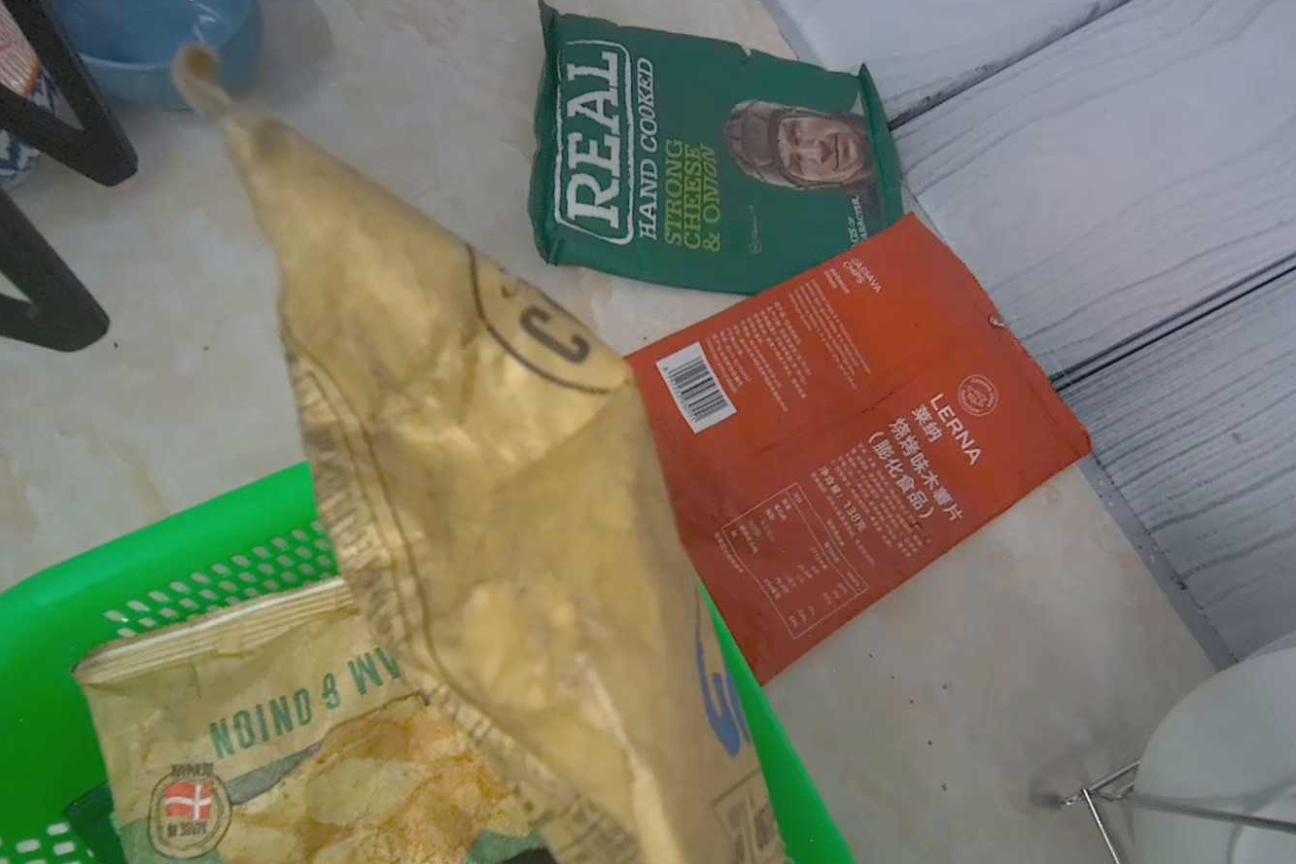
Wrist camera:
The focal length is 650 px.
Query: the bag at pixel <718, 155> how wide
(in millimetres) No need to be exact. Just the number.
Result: 251
